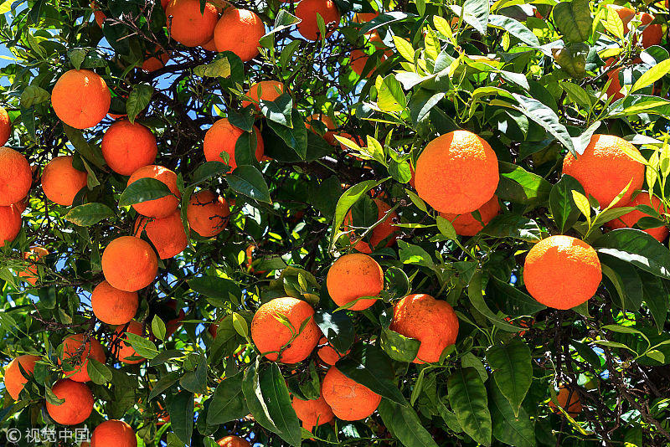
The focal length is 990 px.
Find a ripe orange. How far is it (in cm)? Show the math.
Pixel: (606, 169)
Edges: (565, 156), (643, 182)
Span in pixels = √((643 − 565)² + (182 − 156)²) = 82 px
True span ≈ 8.1 cm
Distance from the camera = focal length × true span / span in pixels = 990 × 8.1 / 82 = 97.8 cm
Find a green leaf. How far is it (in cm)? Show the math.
Pixel: (512, 370)
Edges: (507, 342), (517, 415)
Span in pixels = √((517 − 507)² + (415 − 342)²) = 74 px
True span ≈ 7.2 cm
Distance from the camera = focal length × true span / span in pixels = 990 × 7.2 / 74 = 96.3 cm
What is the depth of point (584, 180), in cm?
98.2
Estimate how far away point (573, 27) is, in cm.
102.9
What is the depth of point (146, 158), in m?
1.274
